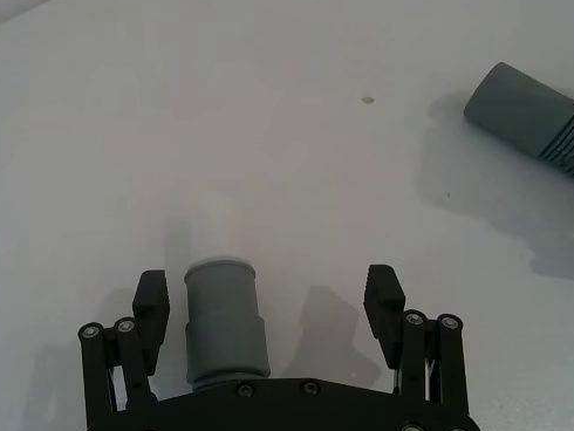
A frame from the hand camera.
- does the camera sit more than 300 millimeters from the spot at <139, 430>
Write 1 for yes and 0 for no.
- 0
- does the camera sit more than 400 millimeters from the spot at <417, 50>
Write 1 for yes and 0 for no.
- 0
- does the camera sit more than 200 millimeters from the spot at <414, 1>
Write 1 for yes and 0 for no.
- 1
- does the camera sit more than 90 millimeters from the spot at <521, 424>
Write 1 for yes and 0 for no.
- 1
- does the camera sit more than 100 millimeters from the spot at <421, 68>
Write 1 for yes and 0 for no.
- 1
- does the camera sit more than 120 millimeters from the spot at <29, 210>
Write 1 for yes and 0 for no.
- 1
